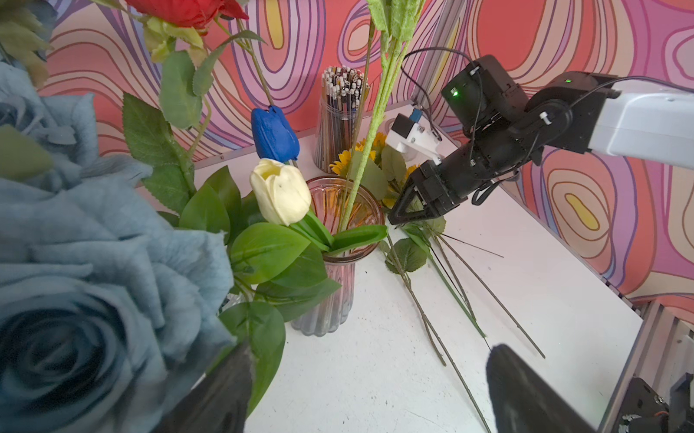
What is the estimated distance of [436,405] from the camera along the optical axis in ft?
1.341

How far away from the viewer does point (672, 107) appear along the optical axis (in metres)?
0.220

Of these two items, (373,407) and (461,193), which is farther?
(373,407)

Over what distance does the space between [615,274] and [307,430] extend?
0.707 metres

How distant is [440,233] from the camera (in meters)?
0.552

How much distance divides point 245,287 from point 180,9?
145 mm

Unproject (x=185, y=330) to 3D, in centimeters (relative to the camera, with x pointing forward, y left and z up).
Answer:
(9.9, 5.0, -3.3)

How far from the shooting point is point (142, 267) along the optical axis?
9.4 cm

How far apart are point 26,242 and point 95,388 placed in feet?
0.136

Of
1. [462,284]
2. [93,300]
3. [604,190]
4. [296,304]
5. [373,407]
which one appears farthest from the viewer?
[604,190]

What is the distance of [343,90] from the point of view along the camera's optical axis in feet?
1.550

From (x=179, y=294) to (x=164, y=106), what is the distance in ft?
0.388

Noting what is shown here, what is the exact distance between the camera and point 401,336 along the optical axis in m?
0.452

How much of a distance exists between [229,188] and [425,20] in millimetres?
688

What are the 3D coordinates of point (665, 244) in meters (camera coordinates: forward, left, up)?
(0.526, -0.623, -0.051)

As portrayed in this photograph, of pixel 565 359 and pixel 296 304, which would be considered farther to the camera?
pixel 565 359

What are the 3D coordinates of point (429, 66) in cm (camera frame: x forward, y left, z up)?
(80.0, -24.1, 40.7)

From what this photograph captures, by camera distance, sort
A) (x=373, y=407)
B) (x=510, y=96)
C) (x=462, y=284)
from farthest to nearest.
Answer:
(x=462, y=284)
(x=373, y=407)
(x=510, y=96)

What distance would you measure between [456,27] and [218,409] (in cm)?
86.0

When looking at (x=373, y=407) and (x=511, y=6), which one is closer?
(x=373, y=407)

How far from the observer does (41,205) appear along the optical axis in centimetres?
8.5

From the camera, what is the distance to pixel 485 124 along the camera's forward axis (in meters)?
0.338

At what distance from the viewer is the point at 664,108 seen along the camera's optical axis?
0.223 metres
